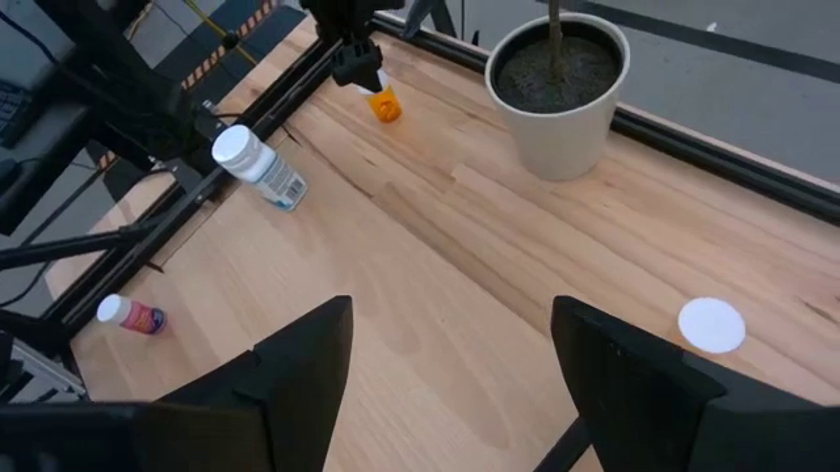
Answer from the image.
How far is the white bottle located at (250, 159) from the end of the gripper fingers? (in millimetres) Digits only.
312
